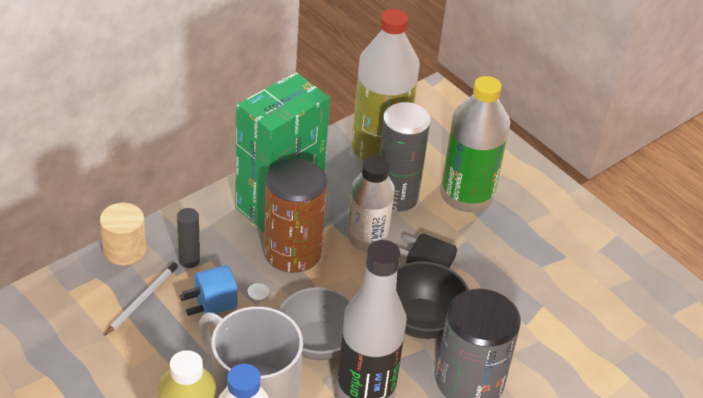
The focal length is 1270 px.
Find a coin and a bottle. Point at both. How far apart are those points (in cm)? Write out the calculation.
Coin: at (258, 292), depth ≈ 140.9 cm
Bottle: at (370, 203), depth ≈ 141.0 cm
Gap in the image plane ≈ 15.9 cm
Depth gap = 141.0 - 140.9 = 0.1 cm
Straight-line distance = √(gap in the image plane² + depth gap²) = √(15.9² + 0.1²) = 15.9 cm
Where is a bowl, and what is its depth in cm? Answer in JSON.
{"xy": [427, 296], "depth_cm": 141.6}
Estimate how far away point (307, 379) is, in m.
1.33
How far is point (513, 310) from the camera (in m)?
1.27
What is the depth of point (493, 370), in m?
1.28
